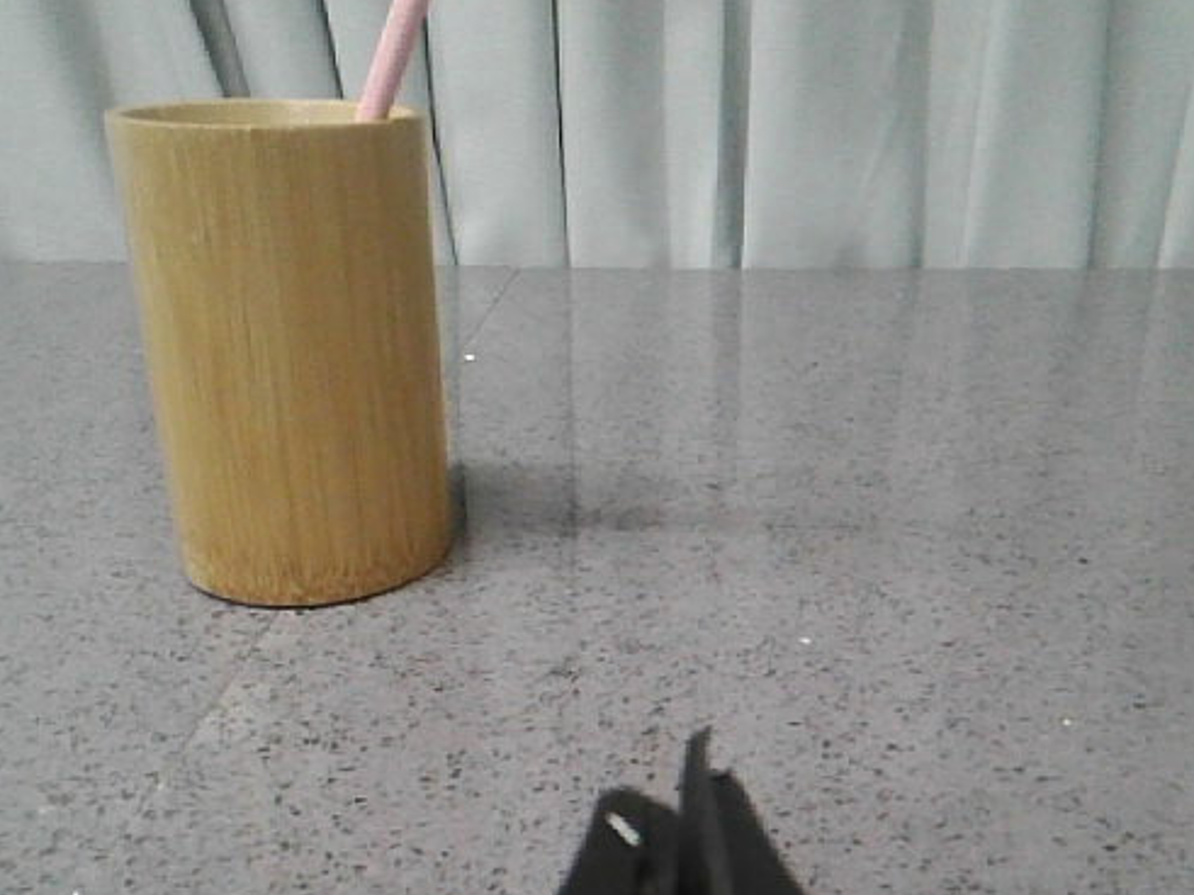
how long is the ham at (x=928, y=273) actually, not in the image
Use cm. The camera can't see the ham from here.
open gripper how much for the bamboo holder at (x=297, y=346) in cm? Around 7.8 cm, I'd say.
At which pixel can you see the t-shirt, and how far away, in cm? The camera can't see the t-shirt from here.
